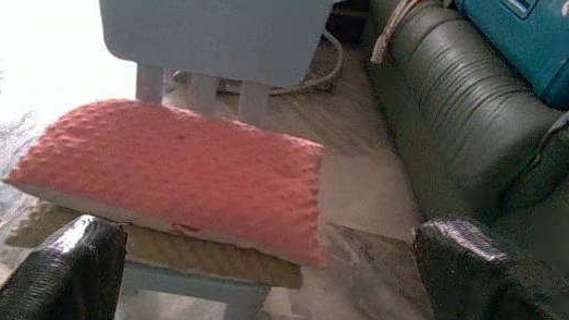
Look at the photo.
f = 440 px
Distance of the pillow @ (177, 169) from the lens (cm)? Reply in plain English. Around 60.3 centimeters.
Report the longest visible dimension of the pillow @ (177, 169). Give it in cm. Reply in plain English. About 40.7 centimeters.
